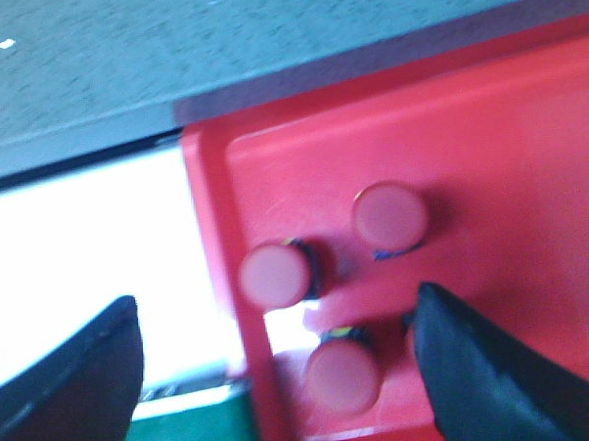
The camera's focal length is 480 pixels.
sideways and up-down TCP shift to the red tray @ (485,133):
13 cm to the right, 0 cm up
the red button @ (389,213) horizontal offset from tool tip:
6 cm to the right
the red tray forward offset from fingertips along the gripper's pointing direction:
20 cm
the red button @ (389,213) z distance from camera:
24 cm
